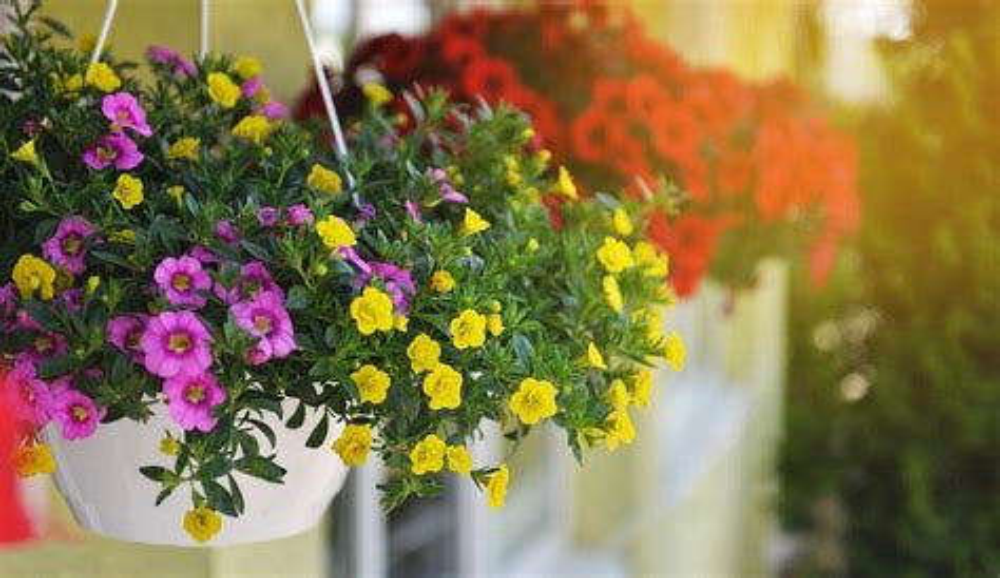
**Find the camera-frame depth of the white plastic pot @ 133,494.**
154.9 cm

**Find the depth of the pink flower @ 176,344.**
139.3 cm

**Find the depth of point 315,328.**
145.1 cm

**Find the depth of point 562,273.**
173.0 cm

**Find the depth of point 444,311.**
149.7 cm

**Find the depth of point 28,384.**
143.6 cm

